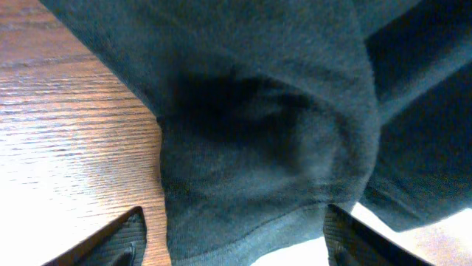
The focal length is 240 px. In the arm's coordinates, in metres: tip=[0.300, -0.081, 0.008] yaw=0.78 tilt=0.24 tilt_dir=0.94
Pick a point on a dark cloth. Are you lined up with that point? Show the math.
Dark cloth: at (248, 71)
Going straight down, the gripper lands at: (234, 218)
Gap right in the picture: about 0.007 m
Gap up in the picture: about 0.056 m
Picture right, in the arm's axes = (cos(yaw), sin(yaw)) = (cos(0.78), sin(0.78)) = (0.711, 0.703)
Picture up, in the arm's axes = (-sin(yaw), cos(yaw)) = (-0.703, 0.711)
Move = gap right * picture right + gap up * picture up = 0.007 * (0.711, 0.703) + 0.056 * (-0.703, 0.711) = (-0.034, 0.045) m
Target = tip + move = (0.300, -0.081) + (-0.034, 0.045) = (0.266, -0.036) m
Distance to move = sqrt((-0.034)^2 + 0.045^2) = 0.056 m
Lined up (within 0.02 m)? 0.056 >= 0.02, so no
